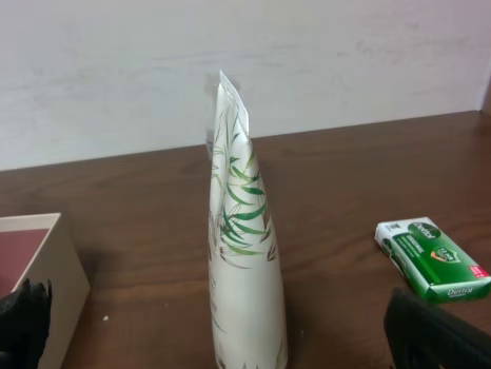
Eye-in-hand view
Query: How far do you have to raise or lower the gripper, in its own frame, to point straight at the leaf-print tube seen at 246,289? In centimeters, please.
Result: down by 5.1 centimeters
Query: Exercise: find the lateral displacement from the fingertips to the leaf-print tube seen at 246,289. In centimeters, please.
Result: right by 1.5 centimeters
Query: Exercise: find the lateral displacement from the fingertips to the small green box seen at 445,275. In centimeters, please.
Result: right by 18.4 centimeters
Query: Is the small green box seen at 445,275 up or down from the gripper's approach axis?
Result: down
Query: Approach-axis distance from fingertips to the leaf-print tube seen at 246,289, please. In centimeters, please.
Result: approximately 6.9 centimeters
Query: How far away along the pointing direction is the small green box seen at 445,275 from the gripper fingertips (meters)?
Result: approximately 0.150 meters
